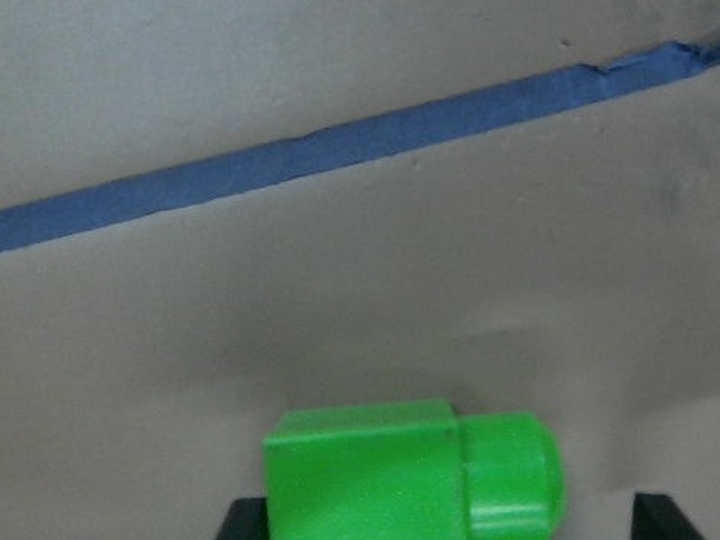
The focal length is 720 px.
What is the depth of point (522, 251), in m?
0.171
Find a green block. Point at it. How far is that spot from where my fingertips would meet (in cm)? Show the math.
Where the fingertips would meet: pixel (448, 523), depth ≈ 16.0 cm
Green block: pixel (386, 493), depth ≈ 13.5 cm
Ahead = object depth - fingertip depth = 13.5 - 16.0 = -2.5 cm
Right of the fingertips ≈ -1.3 cm
Down from the fingertips ≈ -1.5 cm
Straight-line distance = √(ahead² + right² + down²) = √((-2.5)² + (-1.3)² + (-1.5)²) = 3.2 cm
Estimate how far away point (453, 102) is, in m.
0.172
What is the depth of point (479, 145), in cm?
17.2
